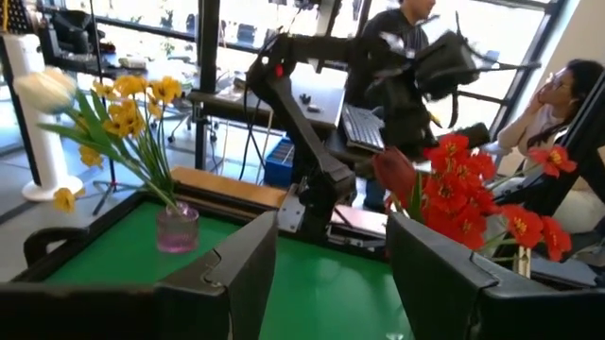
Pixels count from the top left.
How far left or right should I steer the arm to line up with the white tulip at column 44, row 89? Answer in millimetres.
Probably 281 mm to the left.
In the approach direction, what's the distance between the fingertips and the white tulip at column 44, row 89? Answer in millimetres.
227 mm from the fingertips.
